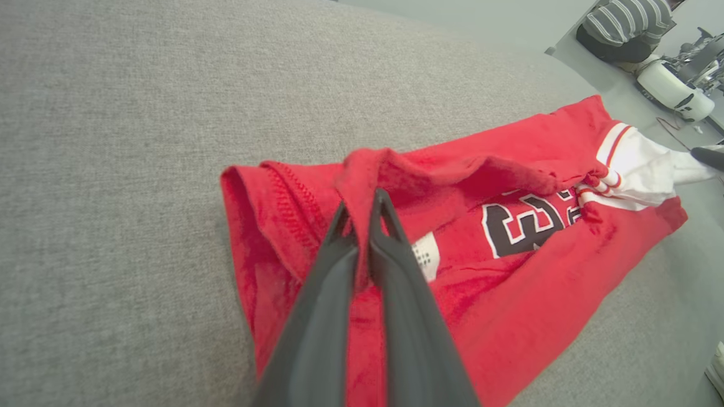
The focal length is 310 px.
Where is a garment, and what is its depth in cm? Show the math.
Pixel: (633, 17)
Edge pixels: (602, 42), (667, 1)
Size in pixels = √((667 - 602)² + (42 - 1)²) = 77 px
Actual size ≈ 47.2 cm
Distance = focal length × actual size / size in pixels = 310 × 47.2 / 77 = 190.0 cm
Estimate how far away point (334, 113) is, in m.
0.195
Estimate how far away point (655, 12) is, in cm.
193.2
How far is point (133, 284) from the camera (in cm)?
10.6
